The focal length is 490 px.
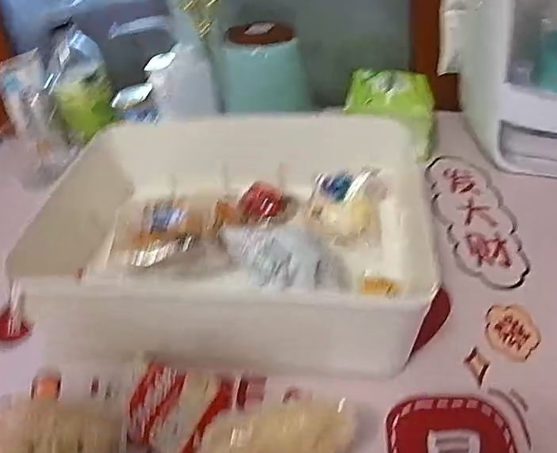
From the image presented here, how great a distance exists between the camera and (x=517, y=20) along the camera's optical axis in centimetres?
43.5

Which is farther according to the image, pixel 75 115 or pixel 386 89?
pixel 75 115

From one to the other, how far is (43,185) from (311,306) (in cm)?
46.9

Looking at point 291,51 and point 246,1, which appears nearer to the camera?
point 291,51

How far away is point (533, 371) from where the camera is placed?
326mm

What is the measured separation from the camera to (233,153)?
1.649 ft

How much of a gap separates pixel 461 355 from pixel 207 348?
0.193 meters

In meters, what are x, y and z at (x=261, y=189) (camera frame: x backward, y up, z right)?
(-0.470, 0.036, -0.016)

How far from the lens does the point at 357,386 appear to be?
1.072ft

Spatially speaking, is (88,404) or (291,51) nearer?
(88,404)

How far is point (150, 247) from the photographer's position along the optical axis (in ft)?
1.304

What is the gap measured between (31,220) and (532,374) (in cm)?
42.3

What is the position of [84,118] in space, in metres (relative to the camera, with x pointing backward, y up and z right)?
(-0.615, 0.159, -0.255)

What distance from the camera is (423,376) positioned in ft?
1.082

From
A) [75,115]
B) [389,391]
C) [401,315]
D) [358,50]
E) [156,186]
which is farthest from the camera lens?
[358,50]

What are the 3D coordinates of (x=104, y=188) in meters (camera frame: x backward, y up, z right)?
(-0.492, 0.046, -0.182)

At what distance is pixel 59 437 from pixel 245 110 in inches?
18.15

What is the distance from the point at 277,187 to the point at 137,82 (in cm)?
33.6

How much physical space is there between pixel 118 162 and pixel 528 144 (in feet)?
1.541

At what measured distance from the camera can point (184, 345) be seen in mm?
334

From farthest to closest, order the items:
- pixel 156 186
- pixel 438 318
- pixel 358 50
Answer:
pixel 358 50
pixel 156 186
pixel 438 318

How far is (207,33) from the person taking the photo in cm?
66.6

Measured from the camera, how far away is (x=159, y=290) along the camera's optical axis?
0.964 feet
